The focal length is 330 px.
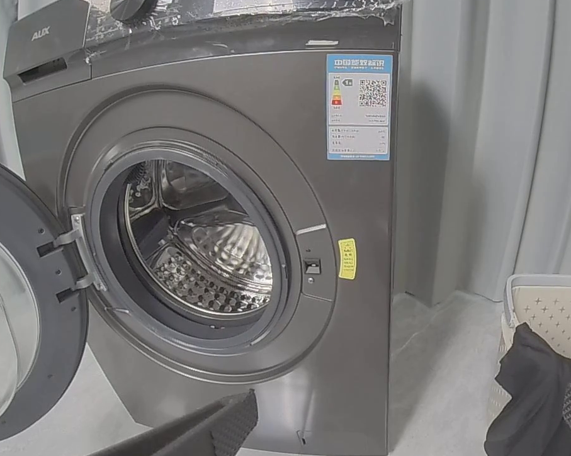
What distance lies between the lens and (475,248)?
943mm

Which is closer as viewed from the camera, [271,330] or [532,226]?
[271,330]

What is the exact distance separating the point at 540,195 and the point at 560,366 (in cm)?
73.6

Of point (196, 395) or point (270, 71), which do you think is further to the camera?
point (196, 395)

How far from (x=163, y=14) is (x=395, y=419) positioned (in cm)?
82.9

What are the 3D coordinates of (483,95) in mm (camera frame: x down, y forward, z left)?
(-395, 777, -544)

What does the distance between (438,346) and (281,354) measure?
1.857 feet

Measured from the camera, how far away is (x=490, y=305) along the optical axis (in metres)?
0.94

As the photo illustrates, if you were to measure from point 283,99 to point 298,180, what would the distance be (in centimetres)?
9.0

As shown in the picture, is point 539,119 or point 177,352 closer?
point 177,352

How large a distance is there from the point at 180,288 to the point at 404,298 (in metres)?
0.75

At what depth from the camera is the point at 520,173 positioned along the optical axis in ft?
2.46

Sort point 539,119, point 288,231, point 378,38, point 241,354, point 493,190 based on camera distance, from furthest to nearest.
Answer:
1. point 493,190
2. point 539,119
3. point 241,354
4. point 288,231
5. point 378,38

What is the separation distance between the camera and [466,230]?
940 mm

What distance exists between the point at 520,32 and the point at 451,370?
94.9 centimetres

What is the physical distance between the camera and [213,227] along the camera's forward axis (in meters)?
0.80

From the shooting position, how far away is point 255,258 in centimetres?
77.1

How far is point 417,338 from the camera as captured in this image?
0.88 meters

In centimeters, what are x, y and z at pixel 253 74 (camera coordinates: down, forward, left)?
(-16.1, 34.0, 4.1)

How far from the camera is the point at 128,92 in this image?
1.306ft

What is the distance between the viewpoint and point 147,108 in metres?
0.41

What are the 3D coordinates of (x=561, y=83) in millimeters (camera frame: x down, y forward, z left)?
(-435, 656, -749)

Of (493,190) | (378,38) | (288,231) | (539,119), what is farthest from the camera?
(493,190)
